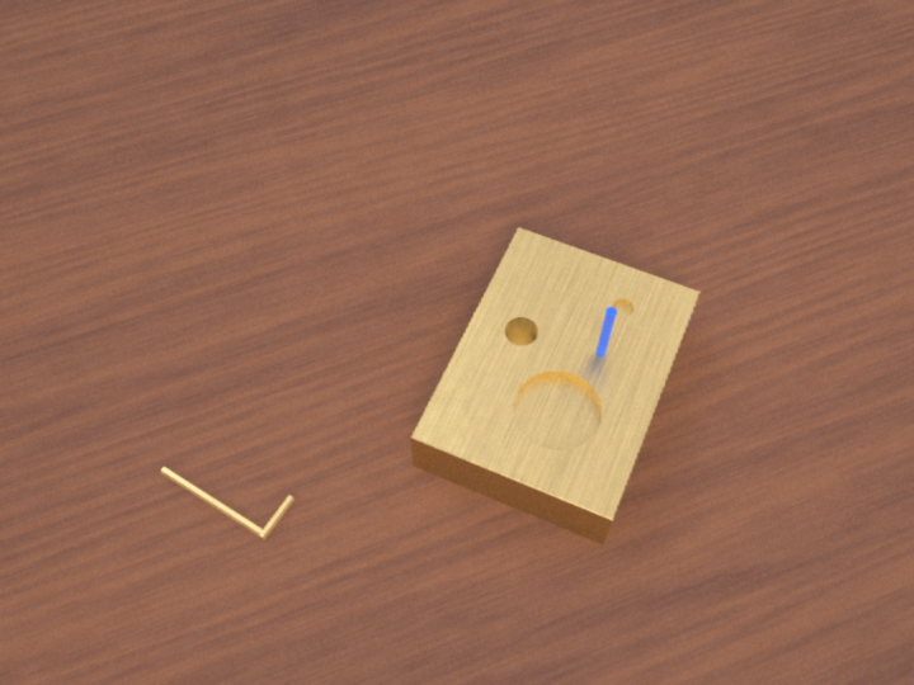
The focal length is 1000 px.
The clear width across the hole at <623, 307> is 1cm.
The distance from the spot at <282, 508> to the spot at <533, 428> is 11cm.
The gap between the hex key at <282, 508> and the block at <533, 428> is 5cm.
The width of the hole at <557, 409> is 4cm.
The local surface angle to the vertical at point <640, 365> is 90°.
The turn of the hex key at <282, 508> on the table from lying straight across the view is 32°.
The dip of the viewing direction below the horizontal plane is 60°.
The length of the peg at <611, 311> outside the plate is 3cm.
